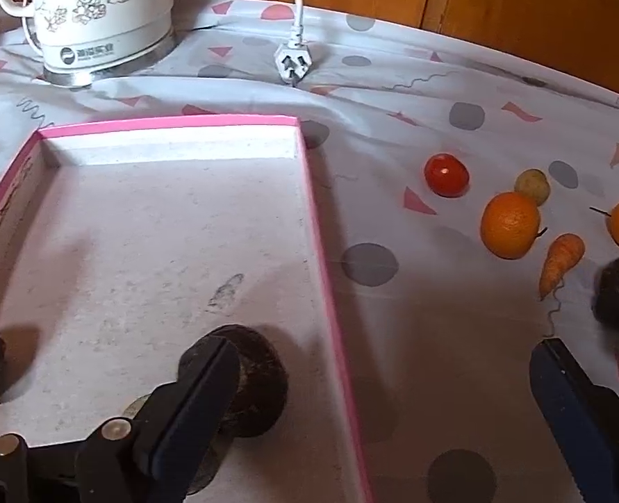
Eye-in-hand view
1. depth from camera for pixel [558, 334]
8.0 in
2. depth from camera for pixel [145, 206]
9.4 in
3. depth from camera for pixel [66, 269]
8.0 in
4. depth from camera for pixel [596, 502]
2.3 in
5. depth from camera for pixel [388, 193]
10.4 in
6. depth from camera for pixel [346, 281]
8.5 in
